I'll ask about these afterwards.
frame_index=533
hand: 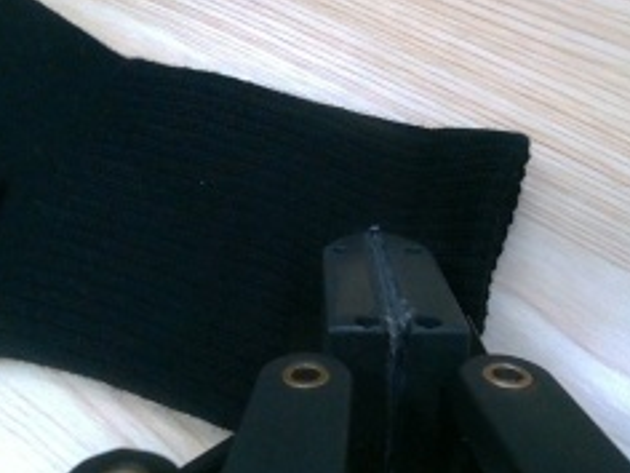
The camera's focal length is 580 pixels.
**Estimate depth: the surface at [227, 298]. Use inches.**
Roughly 3.8 in.

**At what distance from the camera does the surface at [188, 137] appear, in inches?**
Roughly 4.7 in.

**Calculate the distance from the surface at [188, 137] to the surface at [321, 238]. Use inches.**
Roughly 1.5 in.

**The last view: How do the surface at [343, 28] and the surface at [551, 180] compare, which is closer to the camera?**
The surface at [551, 180].

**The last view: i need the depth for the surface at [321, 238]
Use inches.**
Roughly 4.0 in.

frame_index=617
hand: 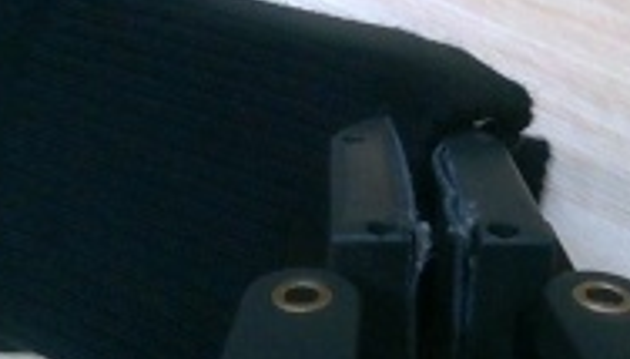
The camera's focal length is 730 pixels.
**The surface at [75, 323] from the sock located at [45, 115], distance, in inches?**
Roughly 2.0 in.

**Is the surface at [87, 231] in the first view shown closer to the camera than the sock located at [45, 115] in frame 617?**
Yes.

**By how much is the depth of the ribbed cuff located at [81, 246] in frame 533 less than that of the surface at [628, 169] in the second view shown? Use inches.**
2.5 in.

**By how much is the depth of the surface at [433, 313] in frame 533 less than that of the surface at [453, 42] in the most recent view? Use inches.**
4.2 in.

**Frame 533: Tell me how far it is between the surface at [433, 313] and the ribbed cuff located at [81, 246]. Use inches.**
Roughly 2.5 in.

